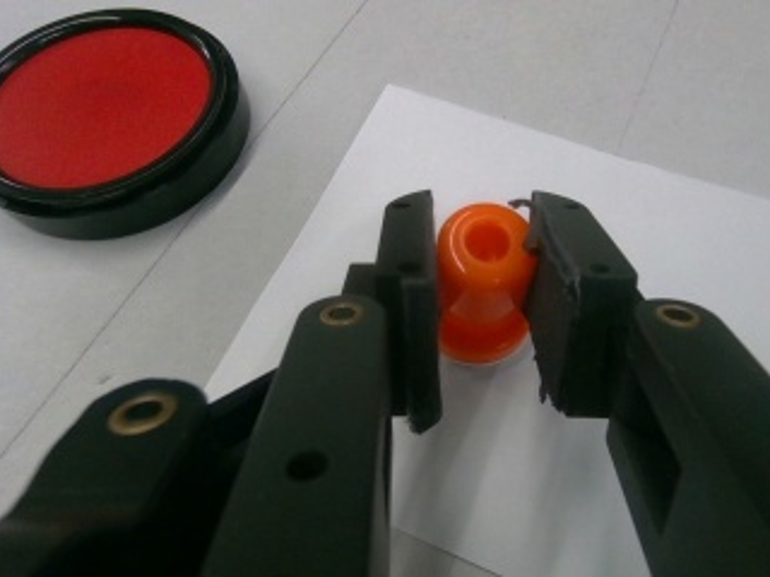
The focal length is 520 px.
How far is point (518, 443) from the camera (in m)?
0.108
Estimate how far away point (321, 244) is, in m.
0.128
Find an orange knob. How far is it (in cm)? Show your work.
Pixel: (484, 263)
Endpoints: (487, 205), (487, 361)
Size in the image = 361 - 205 = 156 px
Real size ≈ 3.2 cm
Distance from the camera = focal length · real size / size in the image = 520 · 3.2 / 156 = 10.7 cm
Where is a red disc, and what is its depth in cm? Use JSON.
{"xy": [95, 106], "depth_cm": 13.1}
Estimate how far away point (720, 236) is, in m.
0.130
